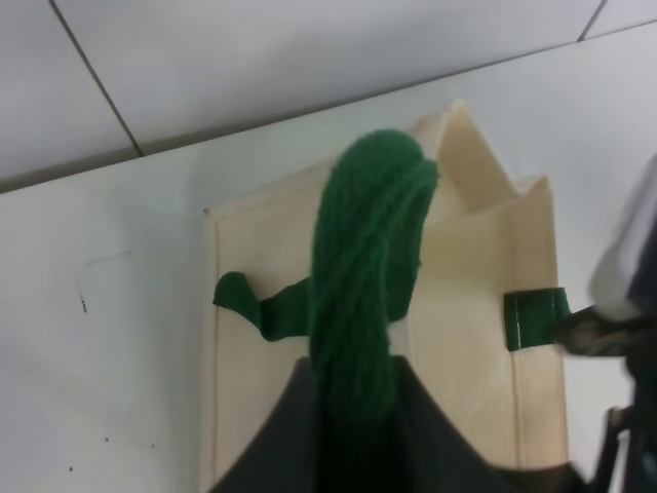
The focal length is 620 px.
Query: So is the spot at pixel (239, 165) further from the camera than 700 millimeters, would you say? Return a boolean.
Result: False
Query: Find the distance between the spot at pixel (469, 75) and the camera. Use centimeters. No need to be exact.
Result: 55 centimeters.
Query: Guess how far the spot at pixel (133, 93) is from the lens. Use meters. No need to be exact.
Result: 0.45 meters.
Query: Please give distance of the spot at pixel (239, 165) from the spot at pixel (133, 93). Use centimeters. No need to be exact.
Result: 10 centimeters.
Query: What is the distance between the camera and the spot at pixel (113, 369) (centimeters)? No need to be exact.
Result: 47 centimeters.
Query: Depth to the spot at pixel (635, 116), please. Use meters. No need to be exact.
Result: 0.55 meters.
